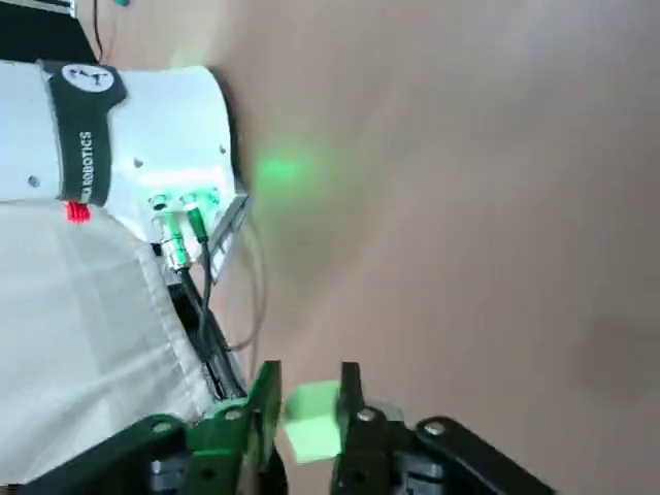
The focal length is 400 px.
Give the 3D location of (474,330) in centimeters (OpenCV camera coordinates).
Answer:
(8.4, 4.5, 23.4)

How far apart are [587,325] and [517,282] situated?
0.04m

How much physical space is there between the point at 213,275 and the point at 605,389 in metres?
0.43

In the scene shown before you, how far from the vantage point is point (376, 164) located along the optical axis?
27.2 centimetres

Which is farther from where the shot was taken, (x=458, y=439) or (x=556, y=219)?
(x=556, y=219)

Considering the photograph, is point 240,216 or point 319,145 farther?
point 240,216

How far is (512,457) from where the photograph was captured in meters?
0.23

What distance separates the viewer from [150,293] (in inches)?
27.64

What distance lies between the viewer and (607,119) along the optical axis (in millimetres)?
170

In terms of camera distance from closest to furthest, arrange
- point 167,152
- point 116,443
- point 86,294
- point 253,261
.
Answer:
point 116,443
point 167,152
point 253,261
point 86,294

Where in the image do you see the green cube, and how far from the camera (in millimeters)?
(312, 431), 152 millimeters

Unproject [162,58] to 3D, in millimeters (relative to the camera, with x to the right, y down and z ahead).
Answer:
(-229, -264, 537)

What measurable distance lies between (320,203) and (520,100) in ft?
0.56

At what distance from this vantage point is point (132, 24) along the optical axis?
607 millimetres

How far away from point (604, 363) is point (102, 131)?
0.38 metres

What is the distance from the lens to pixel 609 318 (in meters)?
0.18

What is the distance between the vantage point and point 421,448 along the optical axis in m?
0.10

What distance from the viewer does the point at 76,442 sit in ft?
1.82
